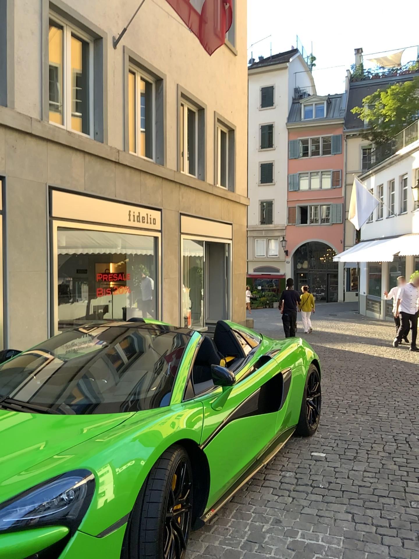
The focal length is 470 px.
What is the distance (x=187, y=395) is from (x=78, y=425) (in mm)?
688

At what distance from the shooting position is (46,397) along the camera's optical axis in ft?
8.15

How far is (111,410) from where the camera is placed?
2.35 meters

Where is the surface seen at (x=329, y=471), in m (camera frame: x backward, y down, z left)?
(-3.52, 1.50, -0.91)

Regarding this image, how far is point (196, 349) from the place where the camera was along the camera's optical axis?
2889 mm

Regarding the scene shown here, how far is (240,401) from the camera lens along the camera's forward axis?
9.91 ft

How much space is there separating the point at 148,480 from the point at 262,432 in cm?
141

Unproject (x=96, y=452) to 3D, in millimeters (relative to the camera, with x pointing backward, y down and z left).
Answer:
(-1955, 750, 473)

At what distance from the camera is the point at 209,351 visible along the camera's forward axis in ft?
9.51

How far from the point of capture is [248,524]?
2744 millimetres

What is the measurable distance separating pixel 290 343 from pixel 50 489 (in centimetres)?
283

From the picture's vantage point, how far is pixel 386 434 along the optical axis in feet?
14.6

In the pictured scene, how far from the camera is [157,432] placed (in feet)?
7.04

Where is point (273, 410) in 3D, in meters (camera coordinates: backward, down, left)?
(-3.58, 1.05, -0.49)

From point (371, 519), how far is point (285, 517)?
50cm

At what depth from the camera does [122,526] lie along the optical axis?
1.87m
